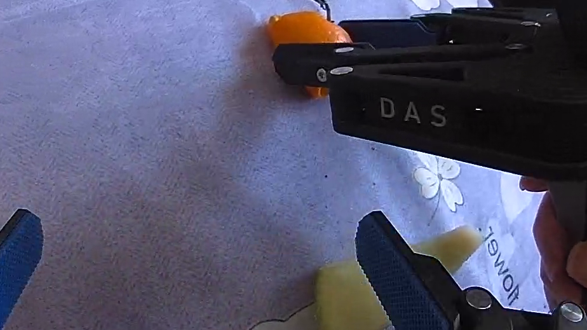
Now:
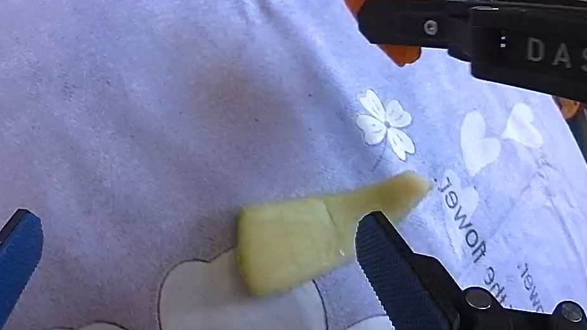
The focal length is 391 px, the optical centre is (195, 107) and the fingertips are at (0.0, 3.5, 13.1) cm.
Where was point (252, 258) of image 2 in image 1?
[328, 317]
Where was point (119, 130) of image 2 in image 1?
[194, 188]
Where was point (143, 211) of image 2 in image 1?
[222, 273]
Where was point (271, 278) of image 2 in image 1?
out of view
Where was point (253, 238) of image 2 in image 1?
[329, 297]
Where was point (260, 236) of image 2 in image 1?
[335, 295]
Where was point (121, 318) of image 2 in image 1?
out of view
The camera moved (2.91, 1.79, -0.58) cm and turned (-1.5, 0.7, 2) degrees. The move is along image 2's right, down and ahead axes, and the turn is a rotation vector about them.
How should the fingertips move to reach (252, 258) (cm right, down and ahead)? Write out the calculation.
Same point in image 1: (328, 317)
Lens distortion: too large to triangulate
Estimated depth: about 12.9 cm
Right of the camera: about 2.0 cm
Down from the camera: about 5.3 cm
Offset = (right, down, depth) - fingertips = (2.0, 5.3, 12.9) - (0.0, 3.5, 13.1) = (2.0, 1.8, -0.2) cm
Would the fingertips close on that exact spot? maybe
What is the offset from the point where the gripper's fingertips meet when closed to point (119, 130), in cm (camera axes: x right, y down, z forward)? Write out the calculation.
Same point in image 1: (194, 188)
Lens distortion: small
With the camera's turn undone = (194, 188) rotated by (1.5, -0.7, -2) degrees = (192, 177)
Disparity in x = 192 - 119 = 73 px
Pixels from centre = 192 - 195 = -3 px
Depth = (focal length * move right - pixels from centre * move ahead) / disparity = (391 * 2.91 - (-3) * (-0.58)) / 73 = (1137.81 - 1.74) / 73 = 1136.07 / 73 = 15.6 cm
Right of the camera = (x - centre x) * depth / focal length = (119 - 195) * 15.6 / 391 = -3.0 cm
Down from the camera = (y - centre y) * depth / focal length = (130 - 107) * 15.6 / 391 = 0.9 cm
Offset = (right, down, depth) - fingertips = (-3.0, 0.9, 15.6) - (0.0, 3.5, 13.1) = (-3.0, -2.6, 2.5) cm
Would the fingertips close on that exact spot? no
